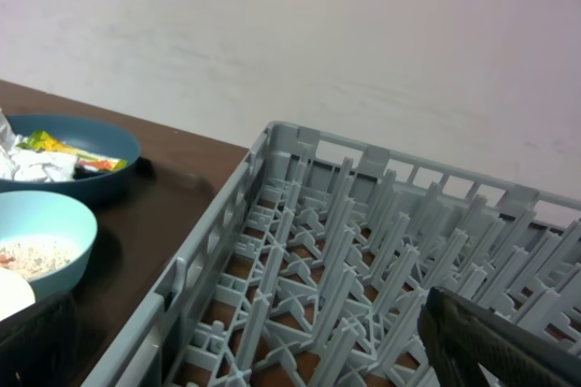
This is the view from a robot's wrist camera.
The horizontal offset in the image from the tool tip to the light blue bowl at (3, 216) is 21.5 centimetres left.
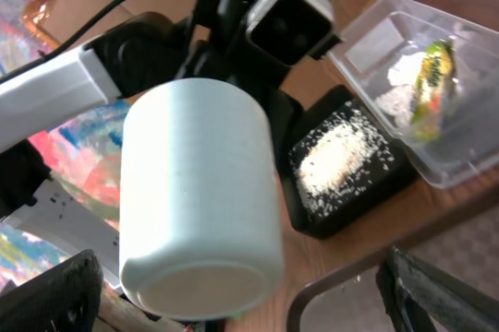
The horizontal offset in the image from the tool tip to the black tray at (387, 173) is 19.1 centimetres right.
